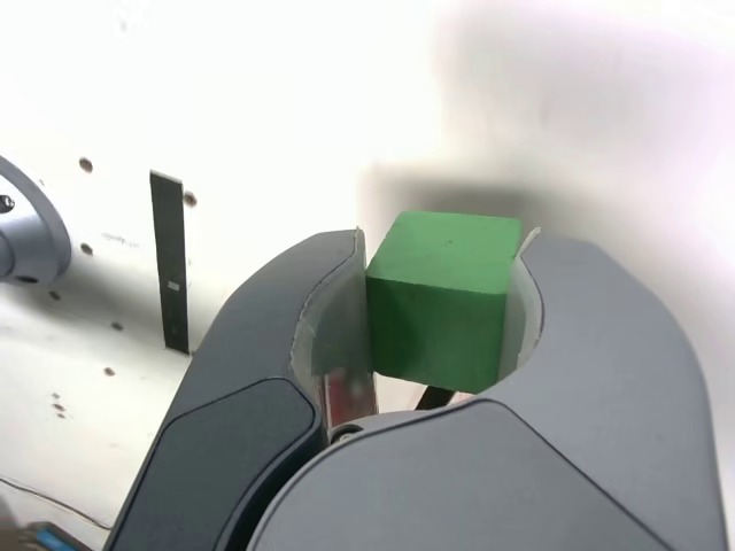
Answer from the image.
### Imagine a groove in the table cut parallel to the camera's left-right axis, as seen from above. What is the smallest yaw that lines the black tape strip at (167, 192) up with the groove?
77°

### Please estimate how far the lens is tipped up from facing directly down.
39°

